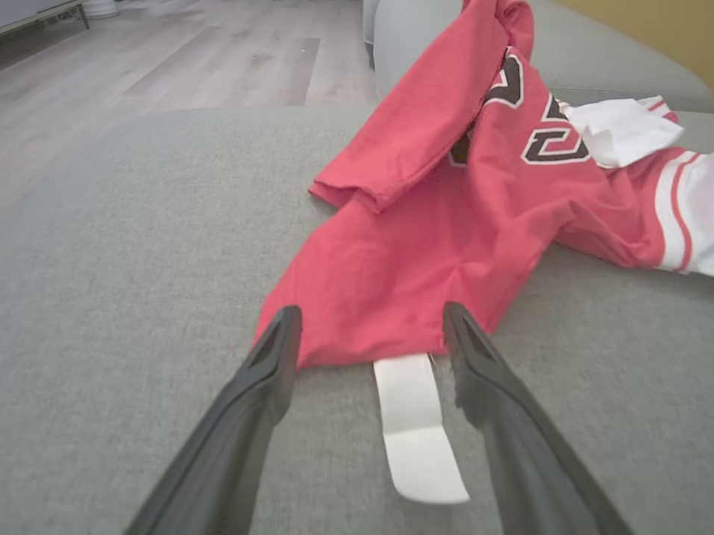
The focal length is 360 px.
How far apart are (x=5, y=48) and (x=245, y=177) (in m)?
2.900

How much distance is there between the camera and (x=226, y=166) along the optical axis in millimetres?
296

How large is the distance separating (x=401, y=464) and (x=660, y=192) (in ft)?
0.817

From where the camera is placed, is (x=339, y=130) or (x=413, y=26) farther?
(x=413, y=26)

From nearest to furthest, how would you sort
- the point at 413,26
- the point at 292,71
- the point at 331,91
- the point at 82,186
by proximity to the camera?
the point at 82,186
the point at 413,26
the point at 331,91
the point at 292,71

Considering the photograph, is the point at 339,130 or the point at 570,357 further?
the point at 339,130

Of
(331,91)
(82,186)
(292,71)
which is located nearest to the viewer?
(82,186)

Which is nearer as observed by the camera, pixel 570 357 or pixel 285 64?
pixel 570 357

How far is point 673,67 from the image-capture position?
0.658m

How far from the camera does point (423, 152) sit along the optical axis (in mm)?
191

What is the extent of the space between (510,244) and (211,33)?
2684mm

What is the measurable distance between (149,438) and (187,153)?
0.246 meters

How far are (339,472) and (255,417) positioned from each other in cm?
8.6

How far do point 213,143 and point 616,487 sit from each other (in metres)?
0.361

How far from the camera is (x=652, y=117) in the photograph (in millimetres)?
262

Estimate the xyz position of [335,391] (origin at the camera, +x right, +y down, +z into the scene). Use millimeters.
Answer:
(-9, 55, 159)

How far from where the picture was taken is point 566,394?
155mm

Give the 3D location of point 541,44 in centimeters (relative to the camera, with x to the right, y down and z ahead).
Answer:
(33.6, -40.8, 65.2)

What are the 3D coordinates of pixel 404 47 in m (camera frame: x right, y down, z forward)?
(0.102, -0.469, 0.783)

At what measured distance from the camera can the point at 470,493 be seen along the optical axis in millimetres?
133

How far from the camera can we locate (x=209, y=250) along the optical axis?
0.726ft

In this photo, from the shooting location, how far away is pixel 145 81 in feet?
5.230

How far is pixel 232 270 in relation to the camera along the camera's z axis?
0.685 feet
